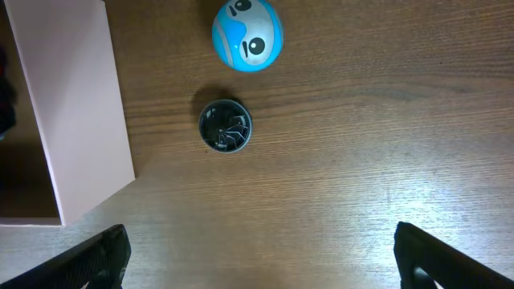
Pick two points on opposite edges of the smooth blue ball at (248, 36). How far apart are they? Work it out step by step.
Actual size: about 5.7 cm
Edges: (212, 36), (283, 36)
Apparent size = 283 - 212 = 71 px
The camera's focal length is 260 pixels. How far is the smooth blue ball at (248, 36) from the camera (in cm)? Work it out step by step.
Depth = focal length * actual size / apparent size = 260 * 5.7 / 71 = 20.9 cm
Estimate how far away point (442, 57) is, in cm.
23.9
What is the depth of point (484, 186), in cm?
26.5
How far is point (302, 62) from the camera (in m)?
0.25
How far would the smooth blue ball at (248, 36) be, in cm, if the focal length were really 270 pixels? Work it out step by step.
Depth = focal length * actual size / apparent size = 270 * 5.7 / 71 = 21.7 cm
